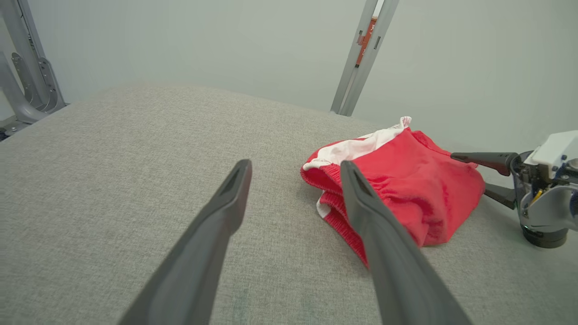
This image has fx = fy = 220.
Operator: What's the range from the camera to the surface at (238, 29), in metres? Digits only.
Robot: 0.641
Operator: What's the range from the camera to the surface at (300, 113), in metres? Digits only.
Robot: 0.408
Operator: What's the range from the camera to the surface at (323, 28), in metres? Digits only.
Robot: 0.633
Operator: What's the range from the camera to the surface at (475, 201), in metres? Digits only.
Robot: 0.257
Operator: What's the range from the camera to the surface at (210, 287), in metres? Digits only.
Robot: 0.063
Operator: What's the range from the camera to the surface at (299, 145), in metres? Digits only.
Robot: 0.311
